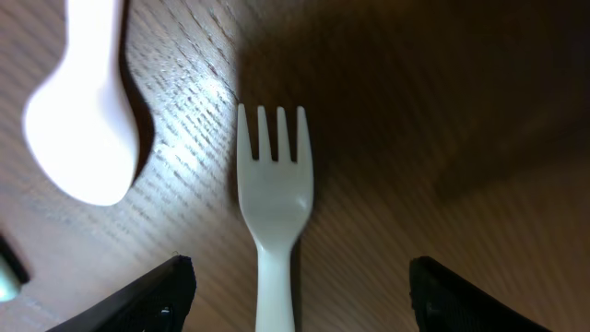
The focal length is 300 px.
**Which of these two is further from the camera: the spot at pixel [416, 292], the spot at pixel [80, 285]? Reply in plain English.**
the spot at pixel [80, 285]

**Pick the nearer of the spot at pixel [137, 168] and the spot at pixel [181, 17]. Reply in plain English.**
The spot at pixel [181, 17], I think.

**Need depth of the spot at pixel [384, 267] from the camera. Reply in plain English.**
12.9 cm.

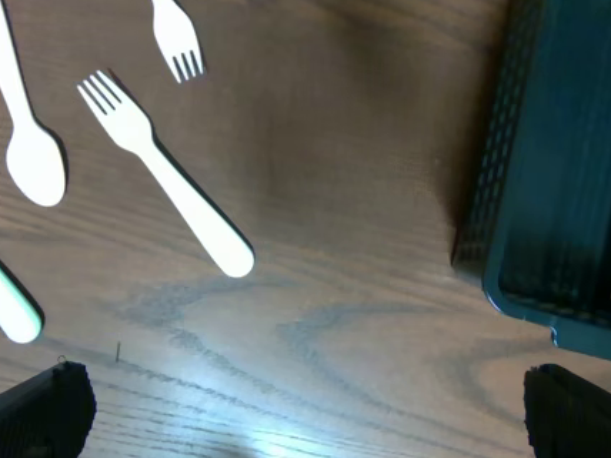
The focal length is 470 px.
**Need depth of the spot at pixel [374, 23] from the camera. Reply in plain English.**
32.1 cm.

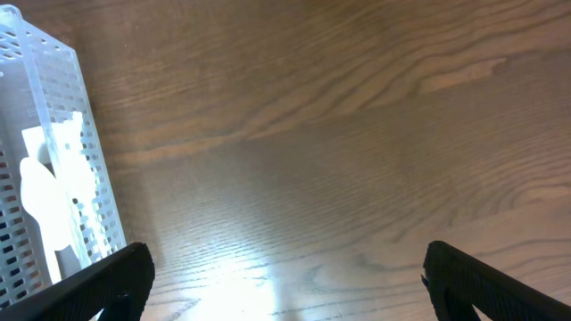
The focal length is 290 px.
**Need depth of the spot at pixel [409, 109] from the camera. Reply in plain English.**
36.4 cm.

